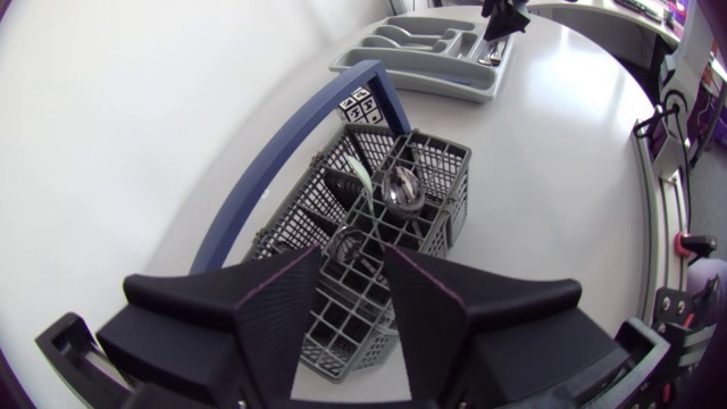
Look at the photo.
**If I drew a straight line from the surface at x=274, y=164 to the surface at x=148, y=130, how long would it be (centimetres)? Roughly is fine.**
55

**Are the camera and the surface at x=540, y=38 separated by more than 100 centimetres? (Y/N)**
N

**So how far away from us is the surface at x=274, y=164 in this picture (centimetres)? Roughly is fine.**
14

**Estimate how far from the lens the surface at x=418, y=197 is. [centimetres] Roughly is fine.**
19

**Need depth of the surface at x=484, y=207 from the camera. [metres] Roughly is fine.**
0.29

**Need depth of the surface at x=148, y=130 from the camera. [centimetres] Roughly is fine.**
45

